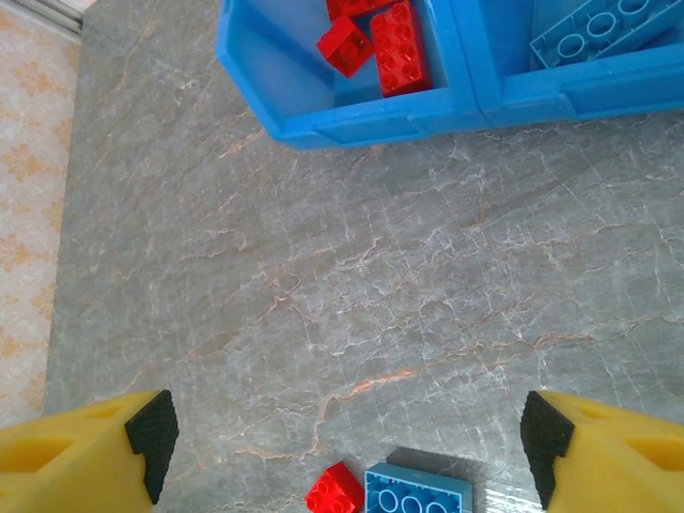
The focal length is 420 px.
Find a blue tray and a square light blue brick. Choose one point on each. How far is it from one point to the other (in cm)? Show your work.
Blue tray: at (490, 80), depth ≈ 20.7 cm
Square light blue brick: at (395, 488), depth ≈ 25.9 cm
Offset across the image ≈ 23.7 cm
Depth offset = 25.9 − 20.7 = 5.2 cm
Straight-line distance = √(offset across the image² + depth offset²) = √(23.7² + 5.2²) = 24.3 cm
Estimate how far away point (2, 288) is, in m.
0.61
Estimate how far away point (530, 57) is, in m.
0.26
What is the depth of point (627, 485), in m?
0.06
